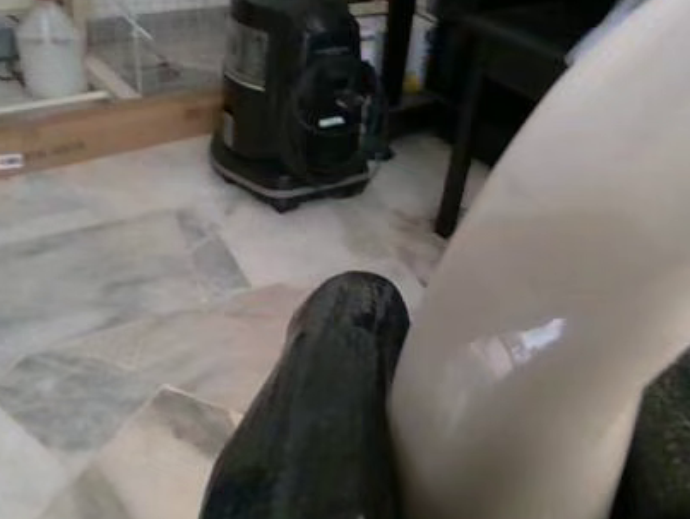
Distance from camera: which is greater, the surface at (154, 405) or the surface at (247, 274)?
A: the surface at (247, 274)
B: the surface at (154, 405)
-> A
Tell me which of the surface at (377, 292) and the surface at (166, 422) sits nearer to the lens.
A: the surface at (377, 292)
B: the surface at (166, 422)
-> A
Give me the direct distance from the surface at (129, 405) to the surface at (154, 405).
A: 0.058 m
B: 0.036 m
-> B
